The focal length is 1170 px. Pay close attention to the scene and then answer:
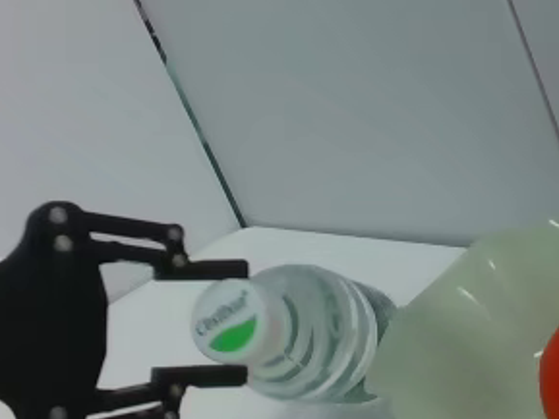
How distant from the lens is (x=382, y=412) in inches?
23.22

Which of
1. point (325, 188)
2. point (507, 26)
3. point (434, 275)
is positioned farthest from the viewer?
point (325, 188)

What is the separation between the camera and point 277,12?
78.0 cm

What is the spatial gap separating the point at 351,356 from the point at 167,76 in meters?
0.489

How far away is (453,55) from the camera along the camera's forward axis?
65.5 centimetres

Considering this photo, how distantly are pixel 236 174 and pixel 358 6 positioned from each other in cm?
28.1

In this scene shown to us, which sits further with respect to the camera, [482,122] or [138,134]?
[138,134]

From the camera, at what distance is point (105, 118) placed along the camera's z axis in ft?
3.044

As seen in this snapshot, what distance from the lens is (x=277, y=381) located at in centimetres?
48.9

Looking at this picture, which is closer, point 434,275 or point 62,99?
point 434,275

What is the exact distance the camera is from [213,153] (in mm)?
968

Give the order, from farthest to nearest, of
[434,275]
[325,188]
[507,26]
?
[325,188]
[434,275]
[507,26]

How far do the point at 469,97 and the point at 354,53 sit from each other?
3.85 inches

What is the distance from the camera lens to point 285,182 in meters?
0.899

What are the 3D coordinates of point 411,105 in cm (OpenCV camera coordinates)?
(8.0, -6.4, 71.3)

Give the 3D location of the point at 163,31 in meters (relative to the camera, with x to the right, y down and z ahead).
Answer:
(-0.090, -0.139, 0.927)

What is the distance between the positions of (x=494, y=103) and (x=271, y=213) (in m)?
0.328

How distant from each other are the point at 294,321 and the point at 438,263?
10.56 inches

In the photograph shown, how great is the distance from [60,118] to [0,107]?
45 mm

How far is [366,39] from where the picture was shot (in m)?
0.714

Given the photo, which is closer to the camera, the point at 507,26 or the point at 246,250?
the point at 507,26

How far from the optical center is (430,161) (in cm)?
72.7

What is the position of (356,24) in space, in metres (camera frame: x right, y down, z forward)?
(0.047, -0.114, 0.714)
